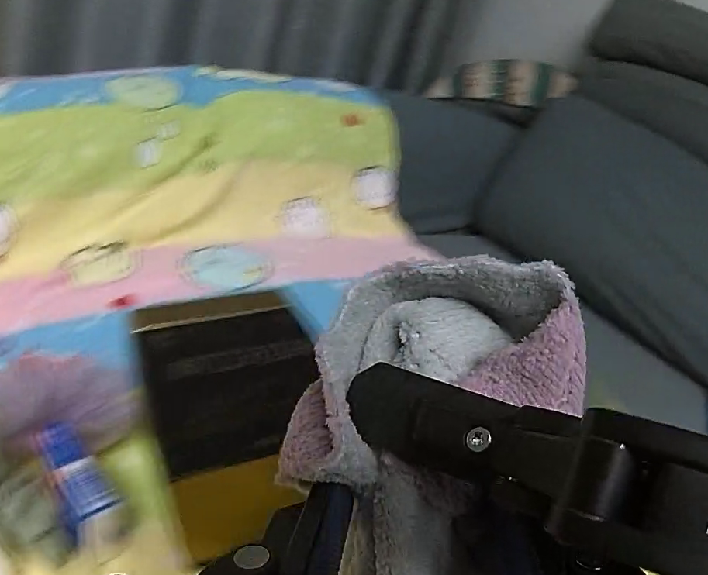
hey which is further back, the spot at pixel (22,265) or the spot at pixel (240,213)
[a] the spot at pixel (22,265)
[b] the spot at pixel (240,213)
b
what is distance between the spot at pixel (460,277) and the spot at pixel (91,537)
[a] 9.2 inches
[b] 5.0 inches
a
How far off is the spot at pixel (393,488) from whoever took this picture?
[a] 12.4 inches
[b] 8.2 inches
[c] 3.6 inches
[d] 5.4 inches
c
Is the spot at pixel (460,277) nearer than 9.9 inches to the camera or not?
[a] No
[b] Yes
b
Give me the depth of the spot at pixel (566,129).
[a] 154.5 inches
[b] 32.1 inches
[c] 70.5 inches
b
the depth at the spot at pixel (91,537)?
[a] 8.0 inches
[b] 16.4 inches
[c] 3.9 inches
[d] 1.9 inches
a
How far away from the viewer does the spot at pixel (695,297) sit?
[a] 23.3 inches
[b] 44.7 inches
a
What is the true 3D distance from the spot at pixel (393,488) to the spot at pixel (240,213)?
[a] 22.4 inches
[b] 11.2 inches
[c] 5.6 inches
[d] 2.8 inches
a
